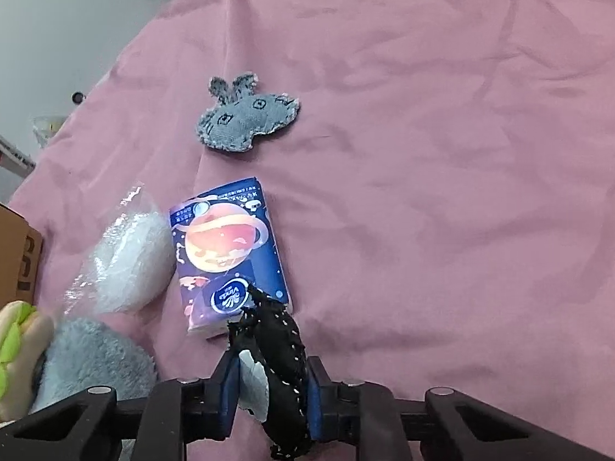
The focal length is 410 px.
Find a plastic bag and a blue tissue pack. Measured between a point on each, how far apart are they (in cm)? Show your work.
Plastic bag: pixel (128, 270), depth ≈ 20.4 cm
Blue tissue pack: pixel (222, 232), depth ≈ 20.0 cm
Difference in the image plane ≈ 5.4 cm
Depth difference = 20.4 − 20.0 = 0.4 cm
Total distance = √(difference in the image plane² + depth difference²) = √(5.4² + 0.4²) = 5.4 cm
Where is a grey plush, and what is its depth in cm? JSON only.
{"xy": [244, 113], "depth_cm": 24.1}
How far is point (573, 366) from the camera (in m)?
0.123
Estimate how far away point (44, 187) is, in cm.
35.0
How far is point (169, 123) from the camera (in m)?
0.300
